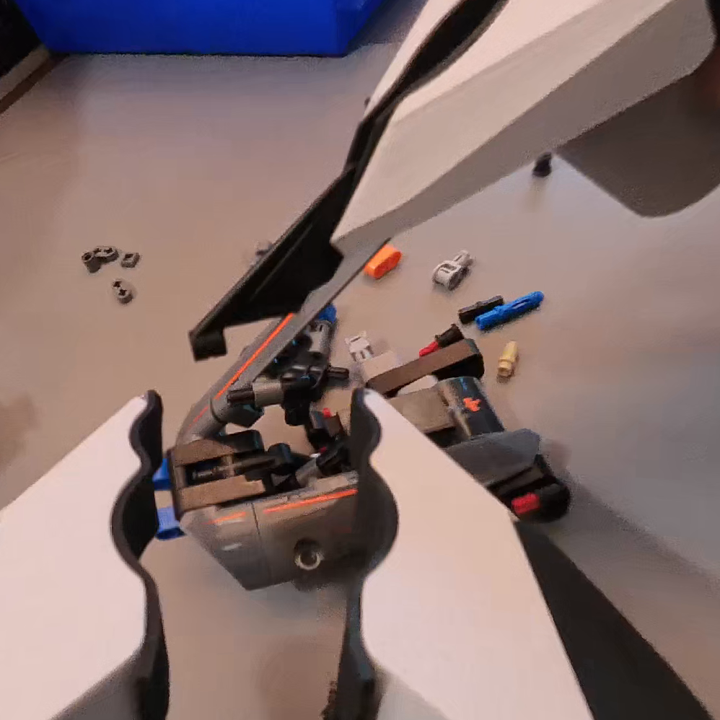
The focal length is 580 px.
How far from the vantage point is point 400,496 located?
0.318ft

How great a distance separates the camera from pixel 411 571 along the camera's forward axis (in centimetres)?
8.1

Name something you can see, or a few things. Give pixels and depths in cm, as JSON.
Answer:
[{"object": "grey sub-assembly", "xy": [268, 506], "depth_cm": 16.0}, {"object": "counter", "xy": [12, 183], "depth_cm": 36.2}]

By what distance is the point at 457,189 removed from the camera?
11.7cm

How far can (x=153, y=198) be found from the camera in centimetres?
32.1

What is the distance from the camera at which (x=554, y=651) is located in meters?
0.072

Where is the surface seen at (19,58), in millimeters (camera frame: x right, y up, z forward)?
(-279, 236, 471)

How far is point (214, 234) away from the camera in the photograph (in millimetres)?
293

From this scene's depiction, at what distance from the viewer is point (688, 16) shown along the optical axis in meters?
0.097

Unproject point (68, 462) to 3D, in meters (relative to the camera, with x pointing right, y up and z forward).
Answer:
(-0.053, -0.019, 0.096)

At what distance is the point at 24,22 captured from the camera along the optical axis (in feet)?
1.535
